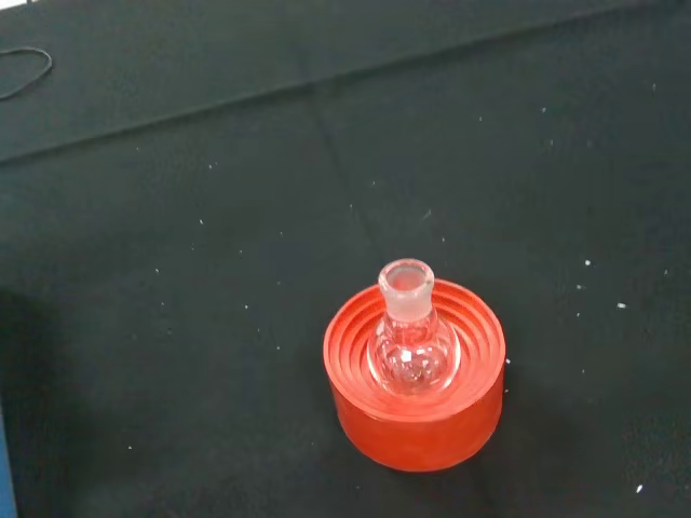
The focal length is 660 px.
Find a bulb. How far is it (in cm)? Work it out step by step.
Location: (414, 348)
Endpoints: (414, 259), (414, 394)
Size in pixels = 394 - 259 = 135 px
Actual size ≈ 7.1 cm
Depth = focal length * actual size / size in pixels = 660 * 7.1 / 135 = 34.7 cm
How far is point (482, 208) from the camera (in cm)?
47.3
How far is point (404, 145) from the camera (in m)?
0.533
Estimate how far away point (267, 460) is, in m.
0.360
